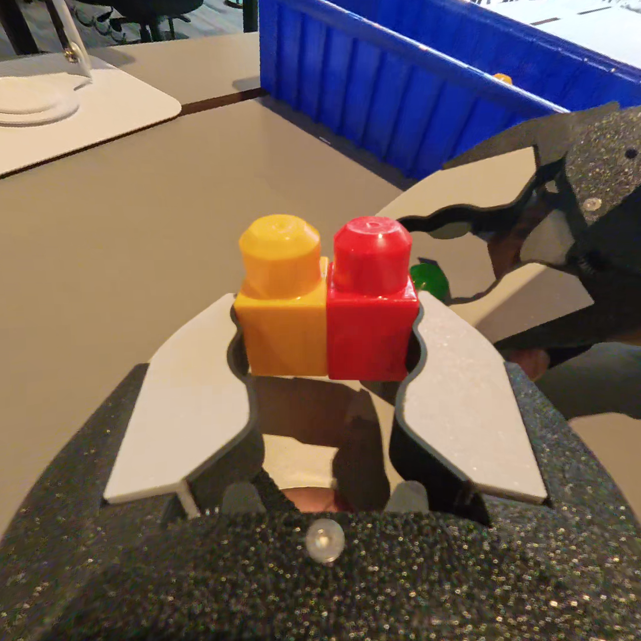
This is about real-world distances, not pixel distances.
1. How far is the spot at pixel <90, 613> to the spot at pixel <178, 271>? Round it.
As the crow flies, the spot at pixel <90, 613> to the spot at pixel <178, 271> is 20 centimeters.
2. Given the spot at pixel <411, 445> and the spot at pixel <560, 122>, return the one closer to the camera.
Comparing the spot at pixel <411, 445> and the spot at pixel <560, 122>, the smaller distance from the camera belongs to the spot at pixel <411, 445>.
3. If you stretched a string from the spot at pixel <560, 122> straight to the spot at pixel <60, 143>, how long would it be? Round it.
The distance from the spot at pixel <560, 122> to the spot at pixel <60, 143> is 35 centimeters.
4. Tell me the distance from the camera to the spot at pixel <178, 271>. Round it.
The camera sees the spot at pixel <178, 271> at a depth of 22 centimeters.
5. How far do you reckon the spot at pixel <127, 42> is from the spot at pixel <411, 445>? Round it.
The distance from the spot at pixel <127, 42> to the spot at pixel <411, 445> is 263 centimeters.
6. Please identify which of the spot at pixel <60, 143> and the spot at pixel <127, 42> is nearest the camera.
When the spot at pixel <60, 143> and the spot at pixel <127, 42> are compared by distance to the camera, the closer is the spot at pixel <60, 143>.
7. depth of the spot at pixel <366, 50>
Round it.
The spot at pixel <366, 50> sits 29 centimeters from the camera.
